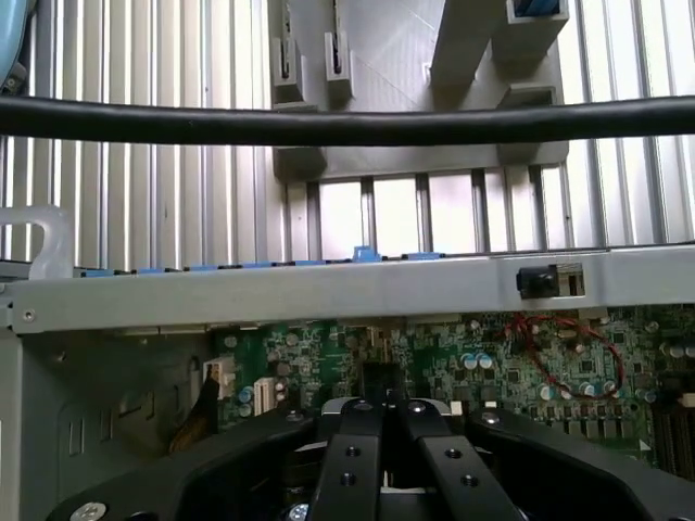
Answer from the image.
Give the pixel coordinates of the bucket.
bucket not visible
Check: the point at (x=223, y=245) nearer than 5 inches to camera?
no
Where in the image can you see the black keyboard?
not visible
Find the depth of the point at (x=572, y=347). No need to be exact. Say it as you would aloud.
eleven inches
